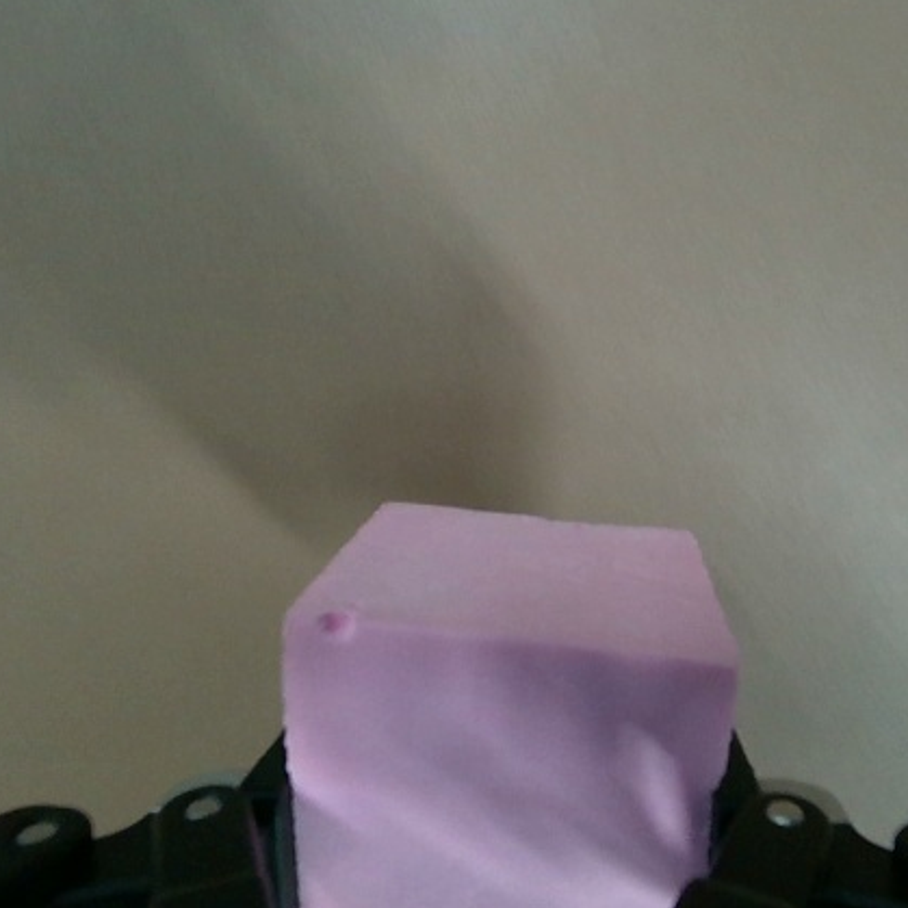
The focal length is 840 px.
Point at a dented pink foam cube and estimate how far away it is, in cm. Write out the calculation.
Location: (512, 685)
Endpoints: (287, 725), (731, 725)
Size in the image = 731 - 287 = 444 px
Real size ≈ 6.1 cm
Distance = focal length × real size / size in the image = 840 × 6.1 / 444 = 11.5 cm
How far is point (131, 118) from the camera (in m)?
0.212
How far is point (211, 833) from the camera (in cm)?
10.7
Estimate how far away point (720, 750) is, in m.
0.116
